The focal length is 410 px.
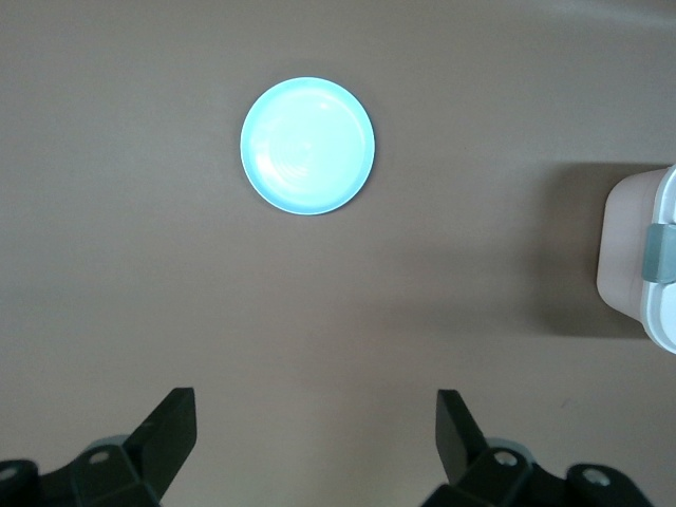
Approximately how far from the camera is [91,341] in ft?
2.035

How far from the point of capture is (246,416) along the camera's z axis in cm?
63.6

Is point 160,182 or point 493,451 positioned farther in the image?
point 160,182

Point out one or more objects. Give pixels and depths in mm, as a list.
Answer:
- empty light blue plate (307,130): 568 mm
- white lidded box (638,264): 495 mm

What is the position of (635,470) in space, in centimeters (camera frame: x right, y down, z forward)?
(46.6, 33.7, 64.4)

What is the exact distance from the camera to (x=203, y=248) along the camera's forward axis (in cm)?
60.0

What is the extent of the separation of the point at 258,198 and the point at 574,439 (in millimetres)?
614

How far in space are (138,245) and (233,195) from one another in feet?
0.526

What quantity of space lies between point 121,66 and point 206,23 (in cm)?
13.2

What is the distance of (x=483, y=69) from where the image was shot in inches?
22.17

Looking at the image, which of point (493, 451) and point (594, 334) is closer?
point (493, 451)

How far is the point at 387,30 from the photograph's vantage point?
557 millimetres

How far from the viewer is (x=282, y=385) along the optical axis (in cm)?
62.8

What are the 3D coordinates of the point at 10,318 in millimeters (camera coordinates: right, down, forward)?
(-503, 92, 616)

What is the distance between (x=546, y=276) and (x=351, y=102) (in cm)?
37.8

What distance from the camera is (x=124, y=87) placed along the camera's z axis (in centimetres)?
56.9

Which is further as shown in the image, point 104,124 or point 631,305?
point 104,124

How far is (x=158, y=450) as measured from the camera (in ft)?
0.399
